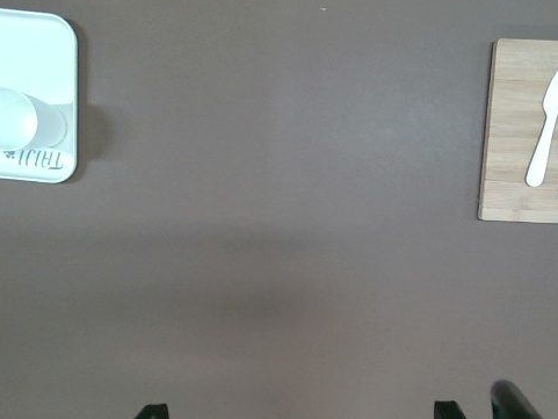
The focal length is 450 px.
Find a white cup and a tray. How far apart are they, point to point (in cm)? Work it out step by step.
White cup: pixel (12, 121), depth ≈ 60.0 cm
Tray: pixel (22, 51), depth ≈ 59.8 cm
Offset across the image ≈ 9.4 cm
Depth offset = 60.0 − 59.8 = 0.2 cm
Straight-line distance = √(offset across the image² + depth offset²) = √(9.4² + 0.2²) = 9.4 cm
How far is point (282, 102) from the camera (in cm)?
60.8
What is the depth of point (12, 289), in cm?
65.3
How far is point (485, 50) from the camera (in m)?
0.595
